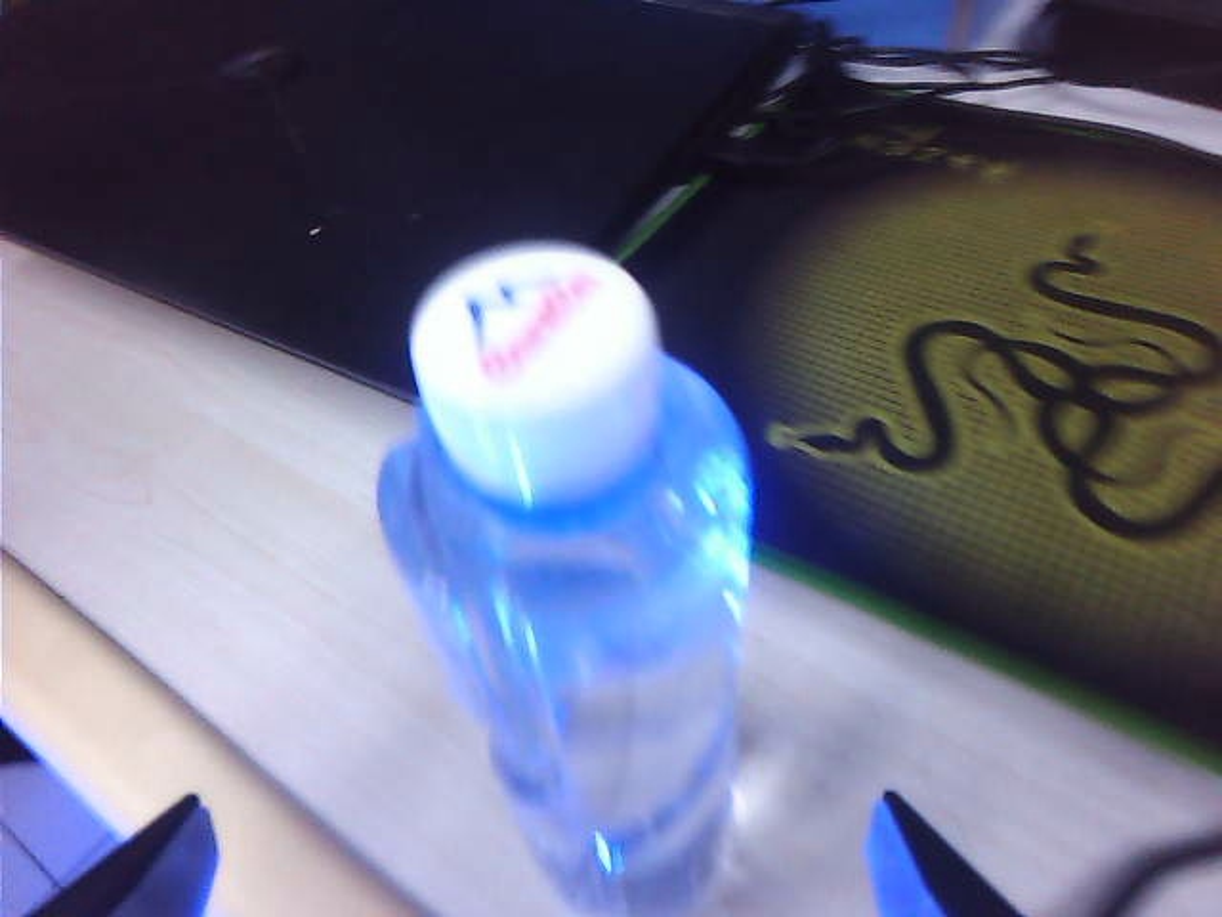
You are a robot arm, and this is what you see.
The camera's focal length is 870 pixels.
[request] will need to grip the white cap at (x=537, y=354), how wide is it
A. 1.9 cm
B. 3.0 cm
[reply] B
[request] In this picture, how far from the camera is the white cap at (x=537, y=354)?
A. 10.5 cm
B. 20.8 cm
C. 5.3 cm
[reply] A
